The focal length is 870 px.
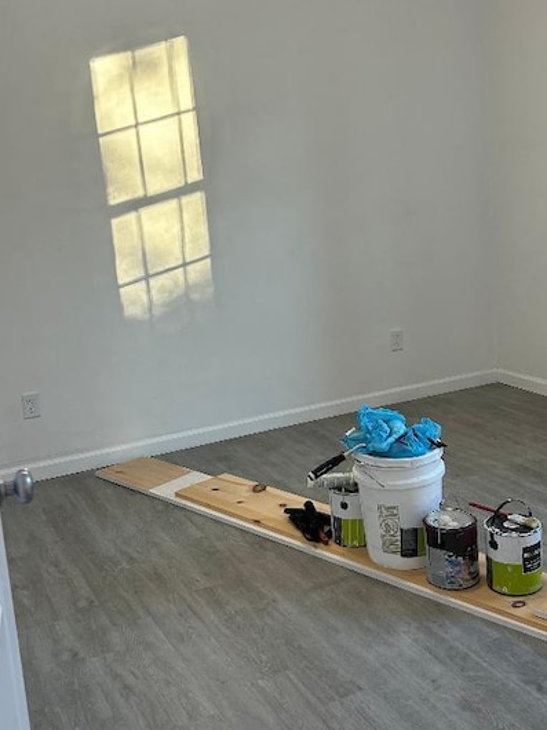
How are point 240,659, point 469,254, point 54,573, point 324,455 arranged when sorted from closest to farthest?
point 240,659 → point 54,573 → point 324,455 → point 469,254

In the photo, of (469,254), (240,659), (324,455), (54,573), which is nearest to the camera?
(240,659)

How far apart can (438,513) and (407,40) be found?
9.76 feet

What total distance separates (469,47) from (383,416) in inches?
116

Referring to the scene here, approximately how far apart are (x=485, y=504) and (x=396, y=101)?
2392mm

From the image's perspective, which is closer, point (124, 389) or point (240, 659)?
point (240, 659)

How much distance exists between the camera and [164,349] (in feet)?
14.5

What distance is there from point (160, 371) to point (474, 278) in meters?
2.00

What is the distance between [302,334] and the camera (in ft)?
15.5

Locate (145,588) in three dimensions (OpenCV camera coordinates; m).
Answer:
(-0.44, 0.76, 3.01)

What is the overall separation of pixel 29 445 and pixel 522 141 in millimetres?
3113

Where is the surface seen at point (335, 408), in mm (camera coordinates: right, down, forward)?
(350, 242, 4900)

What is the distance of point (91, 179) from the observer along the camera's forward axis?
412 centimetres

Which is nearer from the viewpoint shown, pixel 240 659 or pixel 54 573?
pixel 240 659

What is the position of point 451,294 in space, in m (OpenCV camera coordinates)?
(1.05, -0.42, 5.12)

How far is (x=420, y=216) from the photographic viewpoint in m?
4.94

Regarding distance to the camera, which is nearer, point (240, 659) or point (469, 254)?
point (240, 659)

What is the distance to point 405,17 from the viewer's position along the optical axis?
4684mm

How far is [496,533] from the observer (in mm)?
2637

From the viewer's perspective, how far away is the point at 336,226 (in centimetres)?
472

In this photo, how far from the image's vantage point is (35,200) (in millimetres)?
4035

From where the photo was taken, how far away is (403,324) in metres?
5.01

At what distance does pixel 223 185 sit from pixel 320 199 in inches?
22.4
